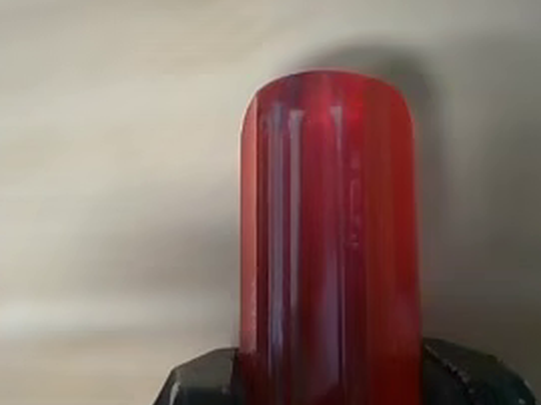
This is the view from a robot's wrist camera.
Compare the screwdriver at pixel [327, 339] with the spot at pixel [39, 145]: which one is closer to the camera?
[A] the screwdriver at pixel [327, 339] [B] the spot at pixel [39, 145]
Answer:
A
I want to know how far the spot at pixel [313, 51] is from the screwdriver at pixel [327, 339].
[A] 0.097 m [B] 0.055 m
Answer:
B
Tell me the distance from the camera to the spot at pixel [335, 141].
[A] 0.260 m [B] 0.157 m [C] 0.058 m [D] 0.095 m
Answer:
D
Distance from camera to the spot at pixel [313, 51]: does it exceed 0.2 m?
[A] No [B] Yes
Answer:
A
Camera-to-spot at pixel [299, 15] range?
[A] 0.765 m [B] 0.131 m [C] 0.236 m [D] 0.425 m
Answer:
B
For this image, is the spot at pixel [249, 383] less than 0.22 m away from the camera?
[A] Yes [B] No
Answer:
A
